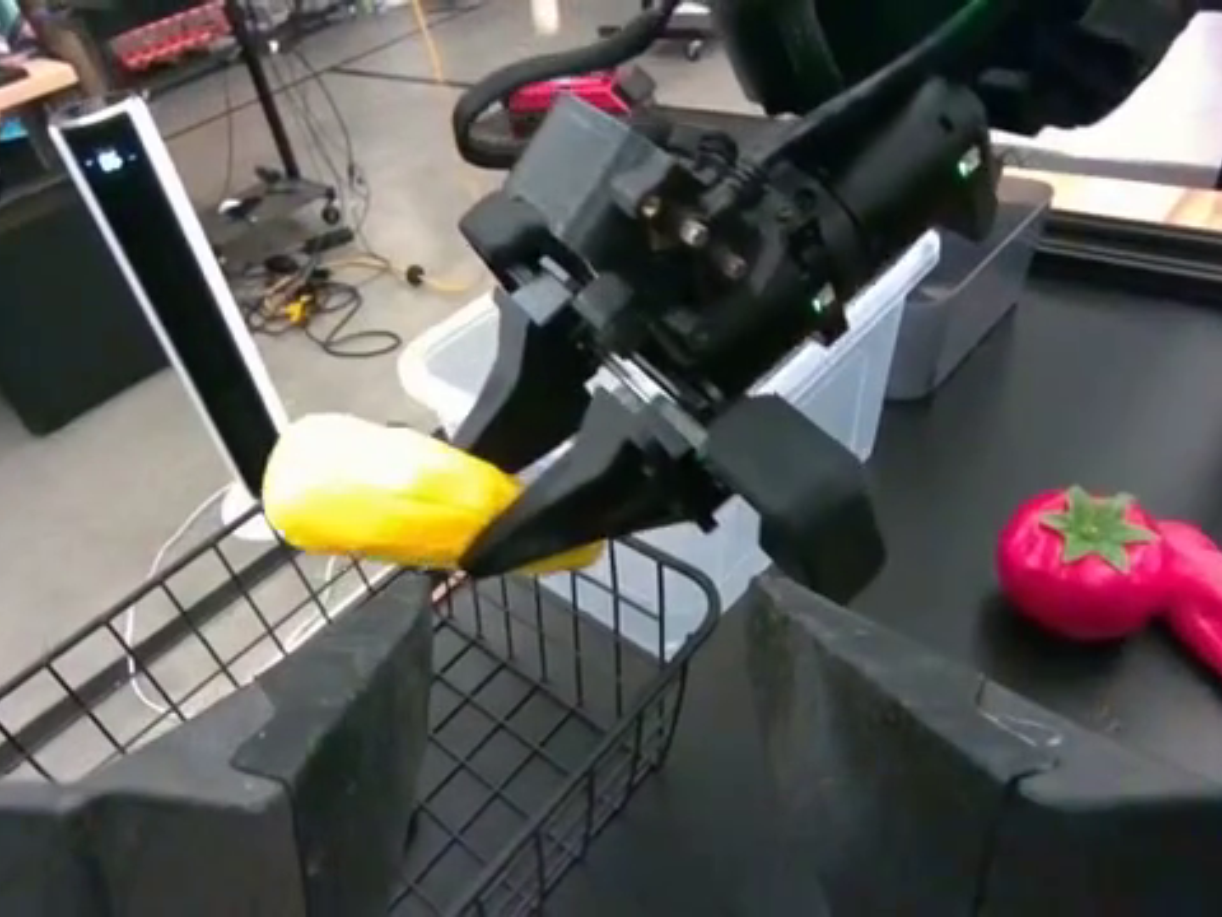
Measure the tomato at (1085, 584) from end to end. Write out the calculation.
Physical size: about 7.0 cm
Edge pixels: (1068, 491), (1096, 641)
Size in the image = sqrt((1096 - 1068)^2 + (641 - 491)^2) = 153 px
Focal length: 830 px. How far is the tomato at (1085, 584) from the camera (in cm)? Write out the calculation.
Distance = focal length * physical size / size in the image = 830 * 7.0 / 153 = 38.0 cm
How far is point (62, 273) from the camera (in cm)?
236.1
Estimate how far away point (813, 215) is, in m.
0.237
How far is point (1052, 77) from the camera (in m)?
0.234
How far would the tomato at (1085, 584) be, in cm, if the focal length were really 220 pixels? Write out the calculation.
Distance = focal length * physical size / size in the image = 220 * 7.0 / 153 = 10.1 cm
